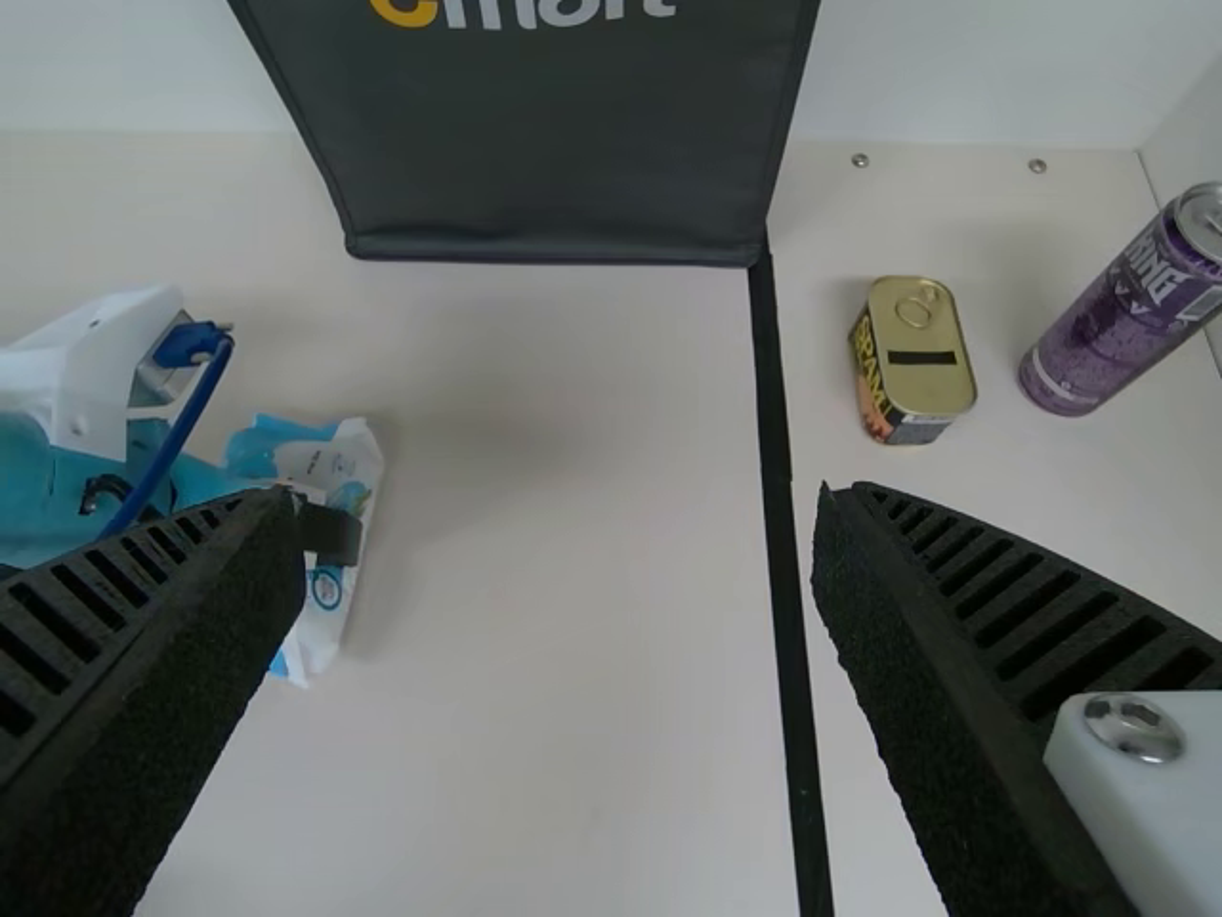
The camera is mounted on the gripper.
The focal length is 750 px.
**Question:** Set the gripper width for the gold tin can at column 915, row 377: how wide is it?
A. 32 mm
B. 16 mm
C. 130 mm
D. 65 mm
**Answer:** D

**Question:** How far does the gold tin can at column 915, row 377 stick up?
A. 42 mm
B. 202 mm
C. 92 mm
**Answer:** A

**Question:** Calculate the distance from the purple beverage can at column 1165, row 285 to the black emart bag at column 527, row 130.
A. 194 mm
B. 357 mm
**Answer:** B

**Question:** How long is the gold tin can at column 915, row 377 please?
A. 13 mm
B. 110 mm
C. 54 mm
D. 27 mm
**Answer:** B

